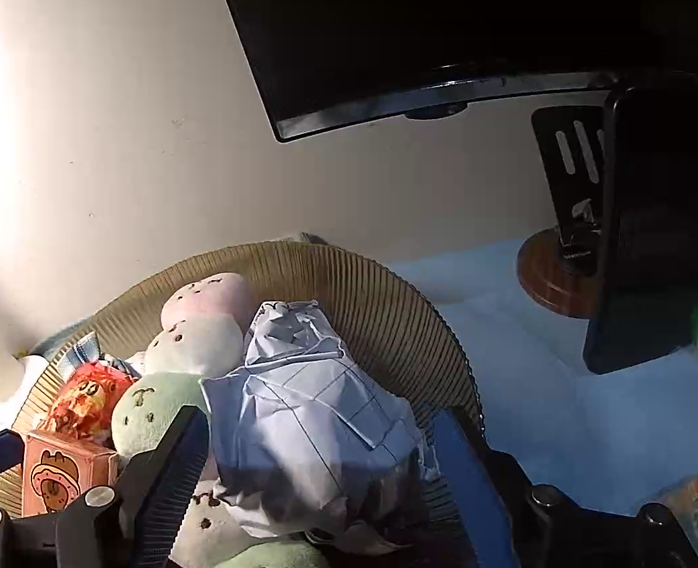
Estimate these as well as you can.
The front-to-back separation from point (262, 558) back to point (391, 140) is 0.165 m.
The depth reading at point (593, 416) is 0.205 m.
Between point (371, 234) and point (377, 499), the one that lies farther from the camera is point (371, 234).
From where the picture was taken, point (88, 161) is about 0.252 m away.
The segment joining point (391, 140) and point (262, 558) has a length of 0.258 m.
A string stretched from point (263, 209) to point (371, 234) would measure 0.086 m.
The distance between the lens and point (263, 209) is 0.301 m.
